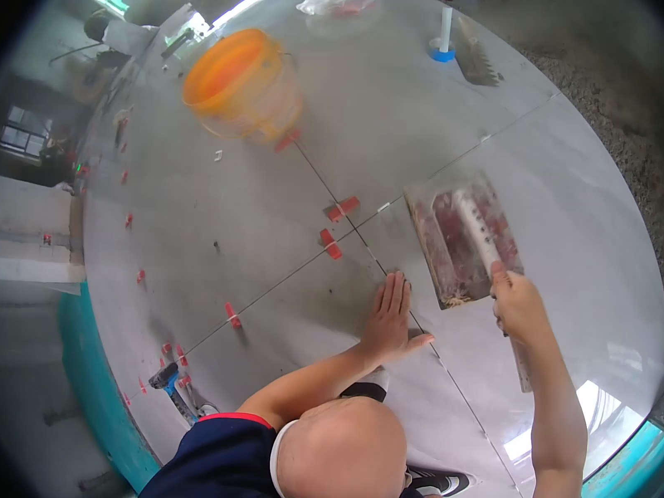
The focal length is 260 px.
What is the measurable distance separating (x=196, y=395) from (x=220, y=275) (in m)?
0.41

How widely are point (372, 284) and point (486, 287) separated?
23.9cm

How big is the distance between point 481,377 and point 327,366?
34.4 centimetres

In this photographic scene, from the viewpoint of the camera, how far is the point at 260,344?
23.01 inches

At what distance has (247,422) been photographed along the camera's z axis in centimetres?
20.2

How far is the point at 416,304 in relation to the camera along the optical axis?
0.49 m

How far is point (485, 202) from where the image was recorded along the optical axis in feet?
1.18

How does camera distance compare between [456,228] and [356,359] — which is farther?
[356,359]

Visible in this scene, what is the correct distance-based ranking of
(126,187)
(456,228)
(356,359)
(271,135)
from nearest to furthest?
(456,228), (356,359), (271,135), (126,187)

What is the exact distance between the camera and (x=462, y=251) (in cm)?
35.4

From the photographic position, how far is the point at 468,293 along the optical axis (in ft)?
1.17

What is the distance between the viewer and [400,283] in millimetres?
500

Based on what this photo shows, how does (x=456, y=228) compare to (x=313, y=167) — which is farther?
(x=313, y=167)

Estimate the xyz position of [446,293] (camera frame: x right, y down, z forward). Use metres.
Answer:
(0.179, 0.070, 0.366)

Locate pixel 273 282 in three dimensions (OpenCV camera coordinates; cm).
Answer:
(-13.8, 7.9, 59.1)

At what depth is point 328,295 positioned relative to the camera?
1.812ft

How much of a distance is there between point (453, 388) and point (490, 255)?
32.3 cm

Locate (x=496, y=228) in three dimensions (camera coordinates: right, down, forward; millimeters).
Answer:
(264, -35, 349)

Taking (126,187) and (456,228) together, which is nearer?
(456,228)

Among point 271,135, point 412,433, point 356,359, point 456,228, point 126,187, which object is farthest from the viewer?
point 126,187

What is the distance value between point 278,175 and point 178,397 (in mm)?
693

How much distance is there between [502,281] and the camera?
0.28 m

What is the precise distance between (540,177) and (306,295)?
0.61 meters
